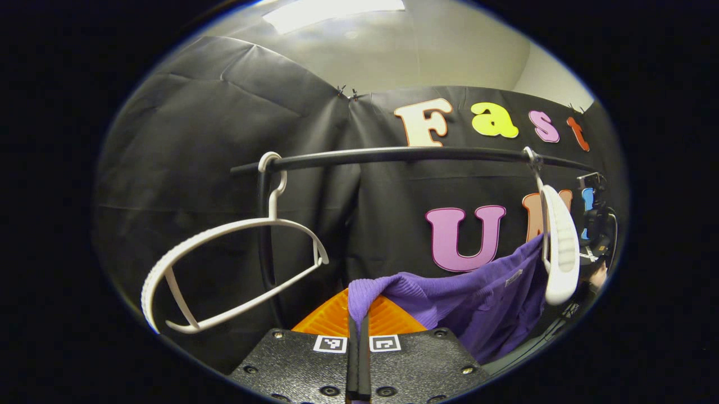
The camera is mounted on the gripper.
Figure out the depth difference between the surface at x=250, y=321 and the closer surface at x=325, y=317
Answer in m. 0.205 m
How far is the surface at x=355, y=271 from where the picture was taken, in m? 0.674 m
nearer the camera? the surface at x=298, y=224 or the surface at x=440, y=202 The surface at x=298, y=224
